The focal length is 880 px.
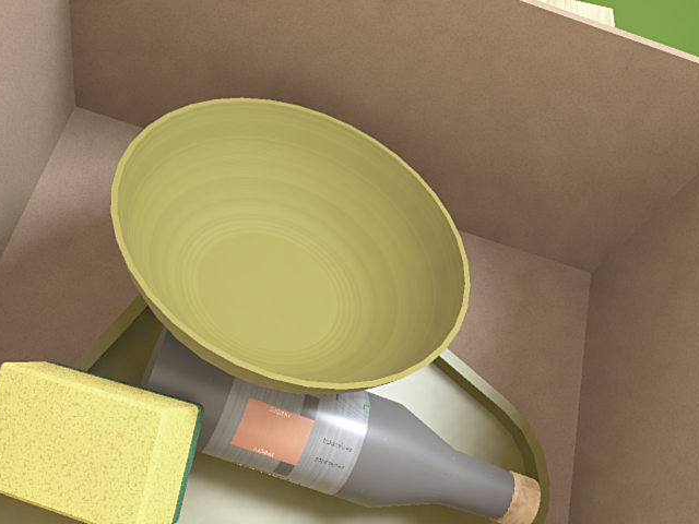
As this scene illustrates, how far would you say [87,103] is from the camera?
61.0cm

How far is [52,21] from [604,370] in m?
0.405

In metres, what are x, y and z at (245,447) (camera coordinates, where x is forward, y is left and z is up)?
(0.451, 0.053, -0.095)

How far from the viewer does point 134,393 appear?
41.1 cm

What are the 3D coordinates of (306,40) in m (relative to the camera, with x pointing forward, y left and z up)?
(0.512, 0.025, 0.128)

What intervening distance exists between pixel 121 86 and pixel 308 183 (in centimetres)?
15.6

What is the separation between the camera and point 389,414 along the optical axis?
18.73 inches

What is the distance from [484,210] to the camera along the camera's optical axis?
2.023 feet

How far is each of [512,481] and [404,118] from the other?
0.228m

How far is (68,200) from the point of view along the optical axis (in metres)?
0.582

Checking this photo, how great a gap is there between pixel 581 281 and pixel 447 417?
0.167 meters

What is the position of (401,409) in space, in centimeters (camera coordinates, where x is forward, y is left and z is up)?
(48.4, -2.8, -8.1)

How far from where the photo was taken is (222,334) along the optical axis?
460mm

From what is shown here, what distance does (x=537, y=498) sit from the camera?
1.648 feet

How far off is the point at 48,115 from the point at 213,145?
131 millimetres

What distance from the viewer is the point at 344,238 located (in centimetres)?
52.7

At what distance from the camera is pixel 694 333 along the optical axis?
0.481 m
